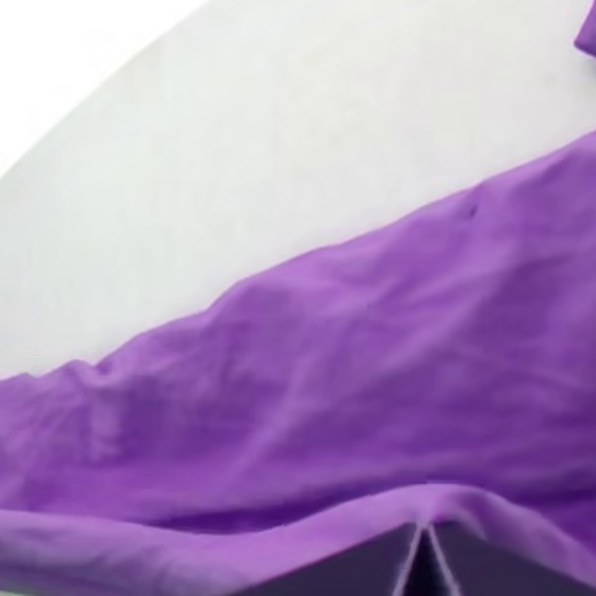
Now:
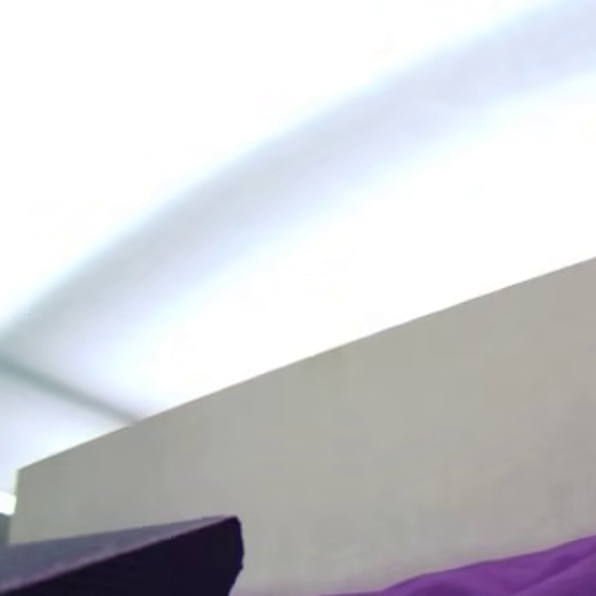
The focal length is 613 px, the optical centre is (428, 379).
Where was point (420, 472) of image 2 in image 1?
[246, 150]
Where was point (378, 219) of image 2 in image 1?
out of view
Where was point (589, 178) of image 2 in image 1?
out of view
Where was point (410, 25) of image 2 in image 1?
out of view
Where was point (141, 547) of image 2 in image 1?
on the gripper
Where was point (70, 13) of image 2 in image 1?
out of view
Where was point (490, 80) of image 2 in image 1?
out of view
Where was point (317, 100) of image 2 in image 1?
out of view
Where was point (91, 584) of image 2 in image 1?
on the gripper
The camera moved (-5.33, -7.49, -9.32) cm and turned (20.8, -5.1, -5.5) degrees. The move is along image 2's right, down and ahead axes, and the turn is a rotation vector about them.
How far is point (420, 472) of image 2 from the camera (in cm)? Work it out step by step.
In image 1: (246, 150)
Lens distortion: too large to triangulate
Depth by eye ≈ 40.8 cm
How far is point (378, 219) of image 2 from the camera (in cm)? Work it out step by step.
In image 1: out of view, so can't triangulate
Depth by eye ≈ 48.4 cm
